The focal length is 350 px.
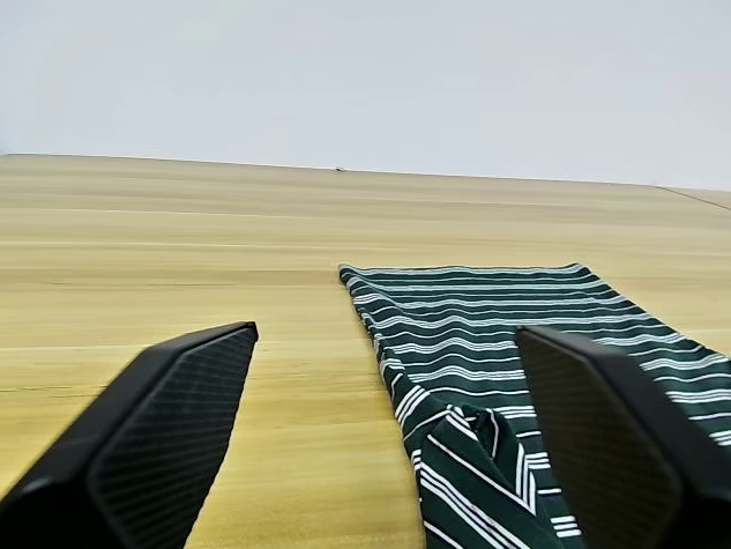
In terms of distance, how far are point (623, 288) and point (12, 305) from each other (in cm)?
61.4

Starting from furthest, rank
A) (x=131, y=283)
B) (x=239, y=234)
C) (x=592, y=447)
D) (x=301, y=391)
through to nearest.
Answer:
(x=239, y=234), (x=131, y=283), (x=301, y=391), (x=592, y=447)

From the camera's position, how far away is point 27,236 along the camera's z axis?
0.41 meters

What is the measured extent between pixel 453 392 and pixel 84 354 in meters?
0.26

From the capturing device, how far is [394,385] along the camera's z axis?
0.766 ft

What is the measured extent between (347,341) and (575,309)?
0.24 m

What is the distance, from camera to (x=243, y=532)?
6.17 inches

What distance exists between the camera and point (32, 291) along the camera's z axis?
315mm

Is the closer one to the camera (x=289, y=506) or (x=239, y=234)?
(x=289, y=506)

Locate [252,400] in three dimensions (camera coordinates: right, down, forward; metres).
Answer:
(-0.074, 0.083, 0.226)

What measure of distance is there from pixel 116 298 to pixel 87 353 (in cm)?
7.5

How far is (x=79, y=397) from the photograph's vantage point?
8.59 inches

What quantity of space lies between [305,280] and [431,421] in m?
0.22

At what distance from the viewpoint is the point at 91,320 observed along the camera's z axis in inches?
11.21

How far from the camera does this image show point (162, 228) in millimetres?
465

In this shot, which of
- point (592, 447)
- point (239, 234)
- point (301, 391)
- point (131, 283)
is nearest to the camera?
point (592, 447)

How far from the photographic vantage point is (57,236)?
0.42 metres

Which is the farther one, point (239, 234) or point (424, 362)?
point (239, 234)

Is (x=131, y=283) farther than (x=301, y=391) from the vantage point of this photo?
Yes

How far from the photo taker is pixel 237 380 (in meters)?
0.09

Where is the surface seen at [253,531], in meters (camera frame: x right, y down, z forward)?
(-0.052, 0.120, 0.158)

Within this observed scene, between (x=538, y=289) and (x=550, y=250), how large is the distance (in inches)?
5.85

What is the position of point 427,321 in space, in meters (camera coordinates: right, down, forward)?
(0.057, 0.043, 0.313)
